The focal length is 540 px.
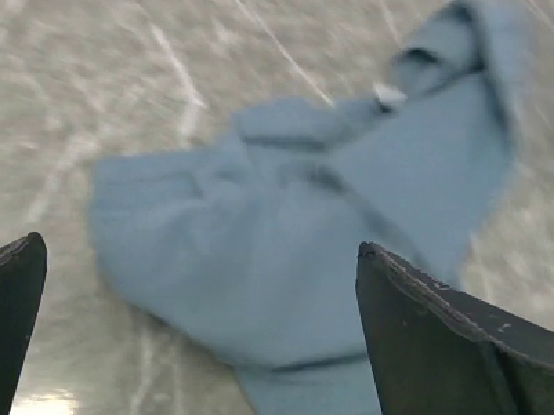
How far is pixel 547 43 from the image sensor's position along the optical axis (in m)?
0.659

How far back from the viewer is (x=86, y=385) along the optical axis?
0.343 m

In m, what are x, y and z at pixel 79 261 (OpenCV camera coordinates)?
(-0.142, 0.039, 0.377)

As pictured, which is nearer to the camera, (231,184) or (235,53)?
(231,184)

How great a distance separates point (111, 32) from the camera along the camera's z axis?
0.479m

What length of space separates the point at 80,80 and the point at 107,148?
7.2 centimetres

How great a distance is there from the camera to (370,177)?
16.74 inches

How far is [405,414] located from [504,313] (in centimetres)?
3.0

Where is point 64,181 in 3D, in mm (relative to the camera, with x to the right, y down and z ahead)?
(-163, -20, 401)

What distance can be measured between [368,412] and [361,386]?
0.018 metres

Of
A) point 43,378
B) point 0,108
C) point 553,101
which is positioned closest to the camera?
point 43,378

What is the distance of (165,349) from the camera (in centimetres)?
36.8

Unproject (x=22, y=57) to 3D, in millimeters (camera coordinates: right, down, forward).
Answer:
(-218, -129, 440)

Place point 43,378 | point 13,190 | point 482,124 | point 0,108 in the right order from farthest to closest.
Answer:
point 482,124 → point 0,108 → point 13,190 → point 43,378

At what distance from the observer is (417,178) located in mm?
444

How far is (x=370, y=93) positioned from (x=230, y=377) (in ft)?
1.008

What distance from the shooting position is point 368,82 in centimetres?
54.4

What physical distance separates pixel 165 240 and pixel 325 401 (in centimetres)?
16.0

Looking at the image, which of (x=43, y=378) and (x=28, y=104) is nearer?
(x=43, y=378)

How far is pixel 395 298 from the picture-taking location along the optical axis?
120mm

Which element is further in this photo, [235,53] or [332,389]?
[235,53]

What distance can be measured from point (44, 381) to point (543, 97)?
56.4cm

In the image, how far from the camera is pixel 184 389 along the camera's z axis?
360 mm
